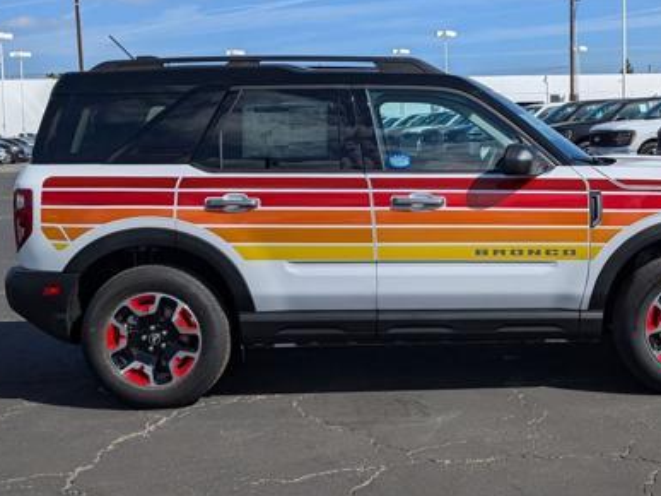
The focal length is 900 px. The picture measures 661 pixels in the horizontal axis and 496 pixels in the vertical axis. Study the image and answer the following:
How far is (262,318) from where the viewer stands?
5.00 m

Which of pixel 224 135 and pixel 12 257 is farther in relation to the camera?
pixel 12 257

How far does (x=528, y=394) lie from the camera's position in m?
5.24

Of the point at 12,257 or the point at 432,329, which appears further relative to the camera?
the point at 12,257

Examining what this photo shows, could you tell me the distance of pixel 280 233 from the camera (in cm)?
492

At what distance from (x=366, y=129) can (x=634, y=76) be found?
72170 mm

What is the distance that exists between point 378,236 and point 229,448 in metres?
1.34

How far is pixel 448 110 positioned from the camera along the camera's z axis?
5005 millimetres

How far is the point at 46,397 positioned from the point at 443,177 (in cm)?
272

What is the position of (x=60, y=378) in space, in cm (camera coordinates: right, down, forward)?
(-171, 82, 590)

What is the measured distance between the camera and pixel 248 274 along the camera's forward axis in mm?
4960

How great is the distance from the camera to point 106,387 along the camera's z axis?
17.0ft

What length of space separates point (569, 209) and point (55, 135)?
113 inches

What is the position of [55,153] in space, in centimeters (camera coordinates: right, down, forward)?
(-152, -53, 505)

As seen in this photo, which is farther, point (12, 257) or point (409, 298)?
point (12, 257)

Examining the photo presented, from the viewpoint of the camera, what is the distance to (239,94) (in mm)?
5027

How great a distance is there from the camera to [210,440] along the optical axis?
15.4ft

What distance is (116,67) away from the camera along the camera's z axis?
17.1 ft

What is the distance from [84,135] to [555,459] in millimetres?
3033

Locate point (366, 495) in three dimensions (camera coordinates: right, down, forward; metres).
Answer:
(0.16, 1.07, 3.97)

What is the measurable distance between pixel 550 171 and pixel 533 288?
64 centimetres
